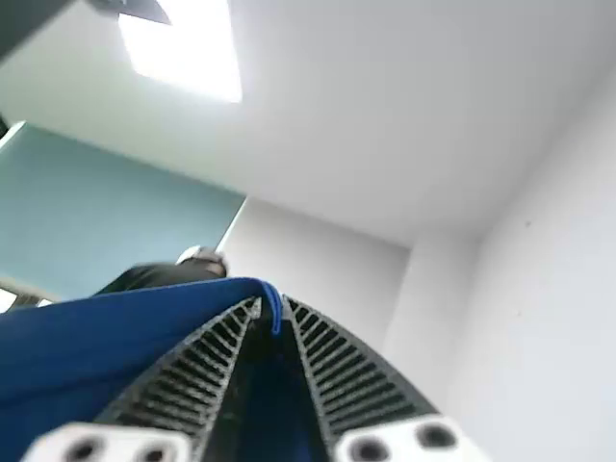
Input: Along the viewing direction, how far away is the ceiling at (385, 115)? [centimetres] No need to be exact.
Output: about 88 centimetres
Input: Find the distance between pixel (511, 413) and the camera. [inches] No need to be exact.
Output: about 25 inches
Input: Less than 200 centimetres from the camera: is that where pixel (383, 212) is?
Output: yes
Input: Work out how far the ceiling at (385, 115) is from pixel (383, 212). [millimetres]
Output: about 278 millimetres
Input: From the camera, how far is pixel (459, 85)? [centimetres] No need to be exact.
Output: about 78 centimetres
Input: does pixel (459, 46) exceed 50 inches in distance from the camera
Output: no
